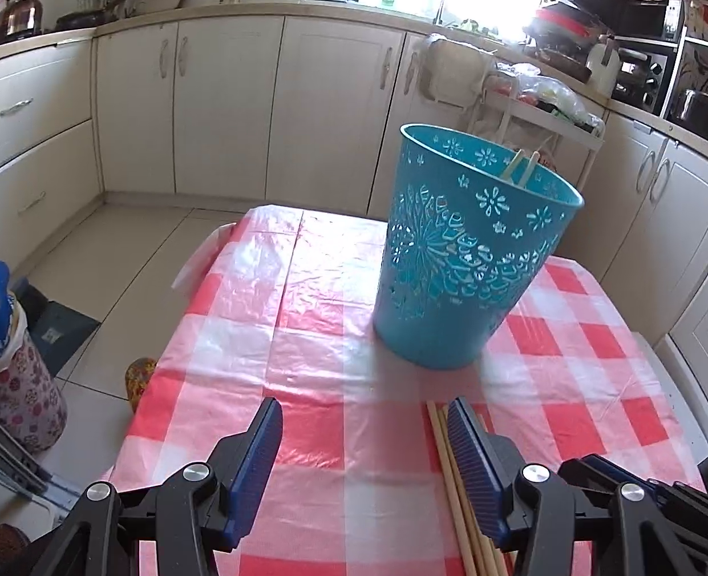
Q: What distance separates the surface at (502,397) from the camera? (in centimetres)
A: 25.8 cm
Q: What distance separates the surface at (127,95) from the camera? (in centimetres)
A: 93.8 cm
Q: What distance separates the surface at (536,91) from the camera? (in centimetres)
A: 71.9 cm
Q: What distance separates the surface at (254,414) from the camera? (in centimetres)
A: 21.3 cm
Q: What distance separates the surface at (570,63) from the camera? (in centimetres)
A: 88.7 cm
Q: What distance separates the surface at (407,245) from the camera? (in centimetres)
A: 22.9 cm
